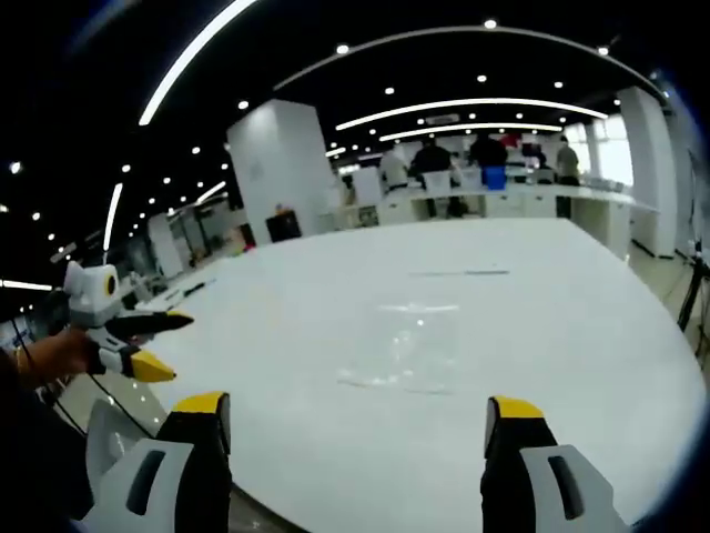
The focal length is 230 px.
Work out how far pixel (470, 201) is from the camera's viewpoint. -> 3.62 meters.
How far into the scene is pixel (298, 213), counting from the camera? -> 2.74 meters.
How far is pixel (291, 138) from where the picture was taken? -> 2.47 meters.
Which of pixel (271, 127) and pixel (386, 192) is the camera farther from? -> Pixel (386, 192).
